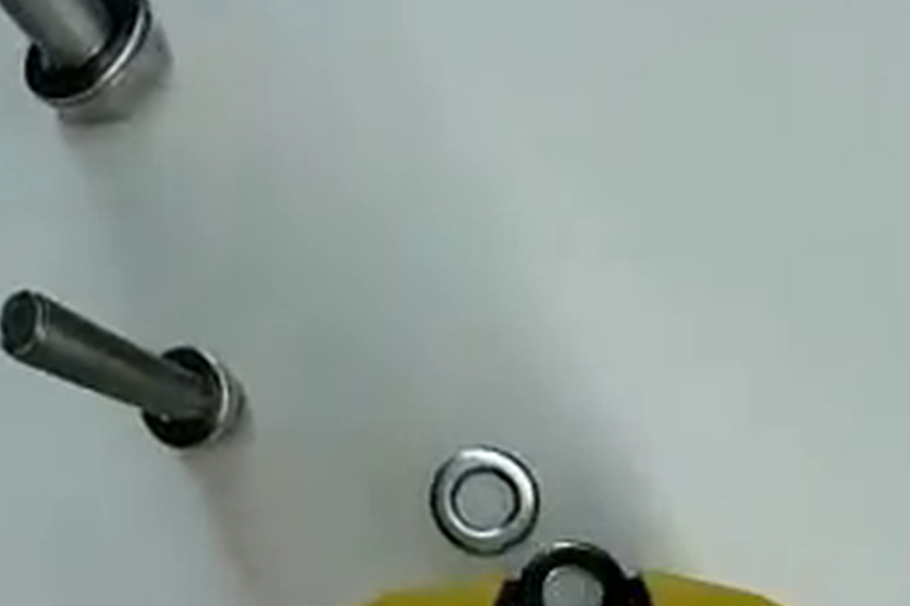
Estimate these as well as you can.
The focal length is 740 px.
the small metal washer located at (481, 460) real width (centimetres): 1.9
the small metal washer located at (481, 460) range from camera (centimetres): 13.1
